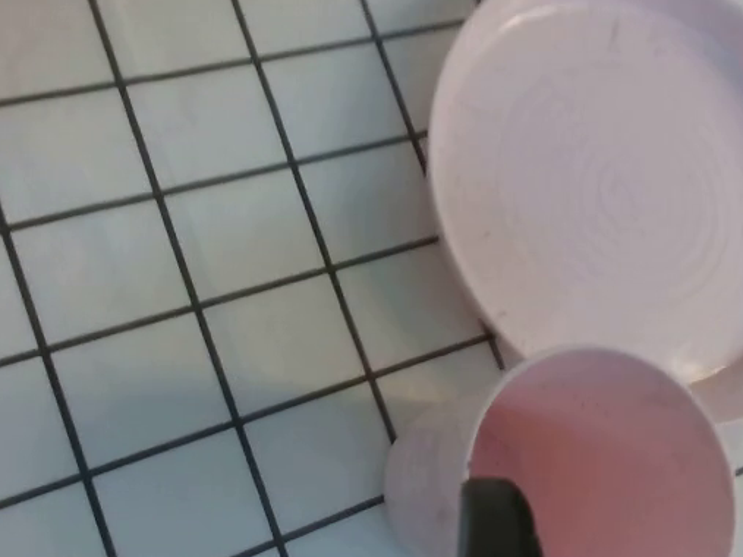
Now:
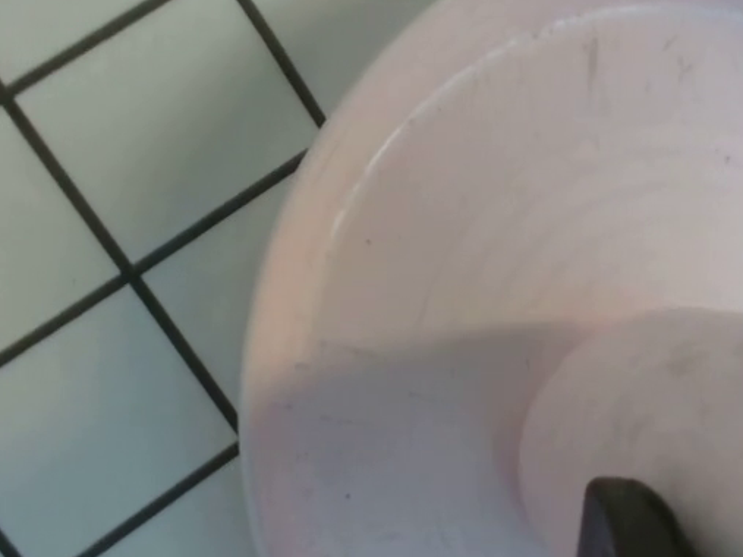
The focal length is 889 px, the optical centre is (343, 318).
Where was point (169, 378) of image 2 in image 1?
[390, 102]
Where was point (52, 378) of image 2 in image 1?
[332, 78]
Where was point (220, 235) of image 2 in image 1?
[433, 41]
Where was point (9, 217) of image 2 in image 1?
out of view
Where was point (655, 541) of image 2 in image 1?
on the gripper
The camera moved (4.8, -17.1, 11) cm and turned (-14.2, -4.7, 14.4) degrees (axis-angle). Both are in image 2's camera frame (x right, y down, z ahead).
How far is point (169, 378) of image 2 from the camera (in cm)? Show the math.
Same point in image 1: (390, 102)
Lens distortion: small
Without the rotation = (390, 102) rotated by (14.2, 4.7, -14.4) degrees = (381, -167)
Shift in y = -167 - 378 = -545 px
Pixels from centre = -167 - 318 = -485 px
Depth = (focal length * move down - pixels from centre * move ahead) / shift = (889 * (-17.1) - (-485) * 11) / (-545) = (-15201.9 - (-5335)) / (-545) = -9866.9 / (-545) = 18.1 cm
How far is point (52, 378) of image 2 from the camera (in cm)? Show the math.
Same point in image 1: (332, 78)
Lens distortion: small
Without the rotation = (332, 78) rotated by (14.2, 4.7, -14.4) degrees = (312, -176)
Shift in y = -176 - 378 = -554 px
Pixels from centre = -176 - 318 = -494 px
Depth = (focal length * move down - pixels from centre * move ahead) / shift = (889 * (-17.1) - (-494) * 11) / (-554) = (-15201.9 - (-5434)) / (-554) = -9767.9 / (-554) = 17.6 cm
